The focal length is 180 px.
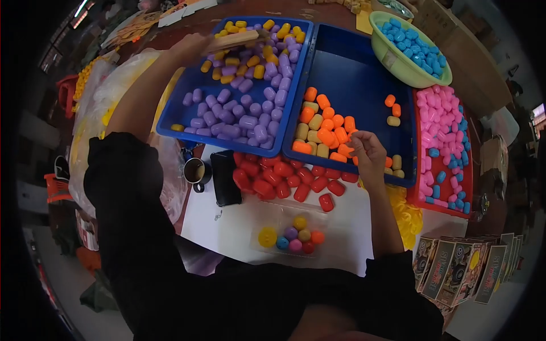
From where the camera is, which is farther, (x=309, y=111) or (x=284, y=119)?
(x=309, y=111)

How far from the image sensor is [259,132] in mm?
409

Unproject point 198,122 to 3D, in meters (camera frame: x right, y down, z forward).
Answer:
(-0.251, -0.138, 0.454)

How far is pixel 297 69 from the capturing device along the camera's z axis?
43.8cm

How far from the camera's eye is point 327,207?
1.382 ft

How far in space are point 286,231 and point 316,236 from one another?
71 mm

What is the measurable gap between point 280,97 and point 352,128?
21.2cm

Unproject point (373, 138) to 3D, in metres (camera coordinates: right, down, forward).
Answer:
(0.165, -0.060, 0.294)

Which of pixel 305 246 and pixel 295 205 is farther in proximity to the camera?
pixel 295 205

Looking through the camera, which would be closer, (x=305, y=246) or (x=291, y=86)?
(x=305, y=246)

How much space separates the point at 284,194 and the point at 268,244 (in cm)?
12.7

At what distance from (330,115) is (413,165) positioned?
273 millimetres

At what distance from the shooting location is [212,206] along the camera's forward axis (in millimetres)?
441

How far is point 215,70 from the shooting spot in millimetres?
486

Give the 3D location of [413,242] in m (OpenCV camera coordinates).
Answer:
(0.404, 0.229, 0.406)

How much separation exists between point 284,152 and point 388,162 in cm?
30.5

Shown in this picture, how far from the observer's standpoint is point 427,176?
428mm

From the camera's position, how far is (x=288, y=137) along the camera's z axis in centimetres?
39.8

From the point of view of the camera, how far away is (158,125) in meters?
0.41

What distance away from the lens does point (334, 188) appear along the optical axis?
43.1 cm

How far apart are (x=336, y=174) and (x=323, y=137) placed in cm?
10.2
